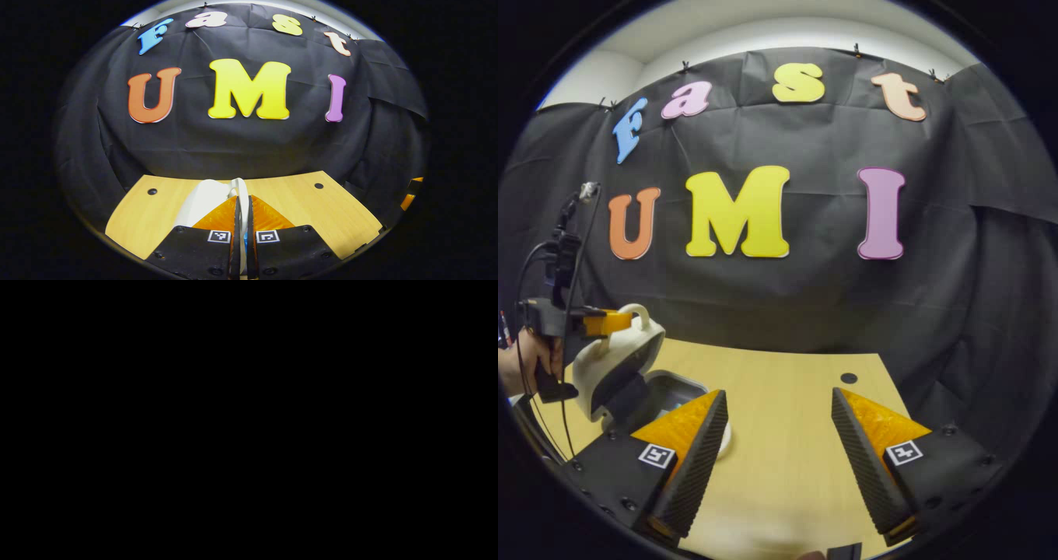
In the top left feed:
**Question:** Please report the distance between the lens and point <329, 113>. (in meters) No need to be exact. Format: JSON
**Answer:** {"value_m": 0.54}

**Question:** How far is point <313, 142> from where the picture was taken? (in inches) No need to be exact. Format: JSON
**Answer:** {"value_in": 24}

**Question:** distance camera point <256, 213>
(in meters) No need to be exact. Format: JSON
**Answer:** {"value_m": 0.09}

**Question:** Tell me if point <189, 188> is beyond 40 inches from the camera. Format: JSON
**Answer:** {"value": false}

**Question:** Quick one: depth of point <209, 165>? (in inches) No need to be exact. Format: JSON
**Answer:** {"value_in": 22}

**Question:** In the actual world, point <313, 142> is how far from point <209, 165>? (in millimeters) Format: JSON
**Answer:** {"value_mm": 532}

